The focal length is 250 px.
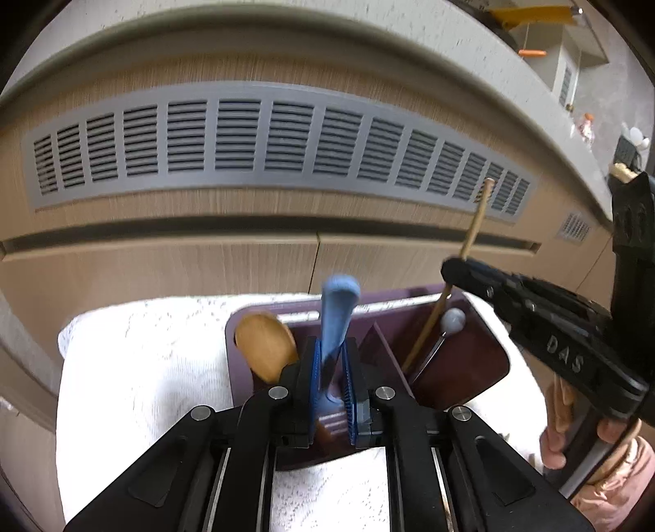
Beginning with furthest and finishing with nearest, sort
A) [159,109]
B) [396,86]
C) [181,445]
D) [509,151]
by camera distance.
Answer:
[509,151] → [396,86] → [159,109] → [181,445]

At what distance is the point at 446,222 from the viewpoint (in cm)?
25.9

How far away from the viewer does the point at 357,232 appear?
0.253 metres

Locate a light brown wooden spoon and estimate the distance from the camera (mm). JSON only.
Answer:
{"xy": [266, 348], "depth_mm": 125}

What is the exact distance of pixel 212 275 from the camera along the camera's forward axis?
23.0 centimetres

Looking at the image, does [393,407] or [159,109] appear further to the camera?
[159,109]

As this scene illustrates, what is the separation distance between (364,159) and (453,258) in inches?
4.17

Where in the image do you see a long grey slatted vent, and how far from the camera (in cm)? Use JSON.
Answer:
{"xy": [246, 139], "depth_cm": 15.3}

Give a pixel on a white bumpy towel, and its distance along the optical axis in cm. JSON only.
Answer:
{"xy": [135, 368], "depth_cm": 17.8}

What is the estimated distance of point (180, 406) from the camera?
0.560 feet

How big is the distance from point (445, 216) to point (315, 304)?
18.7cm

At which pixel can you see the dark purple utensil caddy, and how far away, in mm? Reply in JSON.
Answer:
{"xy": [483, 368], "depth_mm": 165}

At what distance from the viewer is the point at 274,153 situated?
168mm

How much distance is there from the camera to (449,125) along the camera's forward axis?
0.582 ft

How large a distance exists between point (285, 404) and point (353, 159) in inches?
7.00

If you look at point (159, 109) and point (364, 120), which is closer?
point (159, 109)

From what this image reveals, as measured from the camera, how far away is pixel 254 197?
0.614ft

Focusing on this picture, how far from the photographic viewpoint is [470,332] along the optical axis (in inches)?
7.17

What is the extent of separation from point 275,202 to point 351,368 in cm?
14.9

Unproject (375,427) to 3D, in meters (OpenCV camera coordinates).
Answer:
(0.014, 0.046, 0.066)

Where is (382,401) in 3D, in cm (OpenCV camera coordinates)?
(1.7, 4.0, 7.2)
